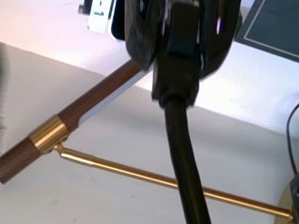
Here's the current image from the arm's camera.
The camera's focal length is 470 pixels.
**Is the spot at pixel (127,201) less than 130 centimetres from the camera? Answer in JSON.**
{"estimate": true}

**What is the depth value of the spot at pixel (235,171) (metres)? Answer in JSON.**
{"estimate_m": 0.755}

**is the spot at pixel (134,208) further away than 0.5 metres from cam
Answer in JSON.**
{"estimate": true}

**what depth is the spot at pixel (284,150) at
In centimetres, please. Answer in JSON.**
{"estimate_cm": 81.5}

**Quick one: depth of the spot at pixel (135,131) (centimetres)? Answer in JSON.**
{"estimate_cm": 76.3}

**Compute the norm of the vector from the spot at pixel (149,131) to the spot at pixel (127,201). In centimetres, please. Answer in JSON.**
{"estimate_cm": 14.4}

